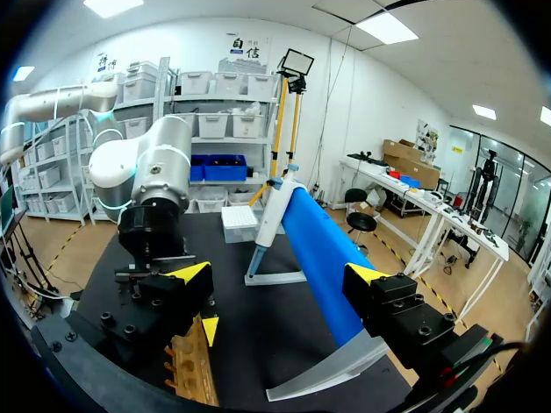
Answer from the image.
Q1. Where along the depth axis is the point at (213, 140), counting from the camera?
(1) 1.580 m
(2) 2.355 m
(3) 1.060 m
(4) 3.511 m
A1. 1

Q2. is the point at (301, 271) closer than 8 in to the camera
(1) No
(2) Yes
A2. 1

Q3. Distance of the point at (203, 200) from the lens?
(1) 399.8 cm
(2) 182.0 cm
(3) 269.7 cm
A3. 2

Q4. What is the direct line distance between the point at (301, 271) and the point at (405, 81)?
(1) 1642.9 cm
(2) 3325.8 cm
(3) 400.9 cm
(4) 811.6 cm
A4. 3

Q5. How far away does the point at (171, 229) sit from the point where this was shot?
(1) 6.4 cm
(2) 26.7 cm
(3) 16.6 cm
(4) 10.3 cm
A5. 3

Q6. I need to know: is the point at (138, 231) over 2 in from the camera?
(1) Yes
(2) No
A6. 1

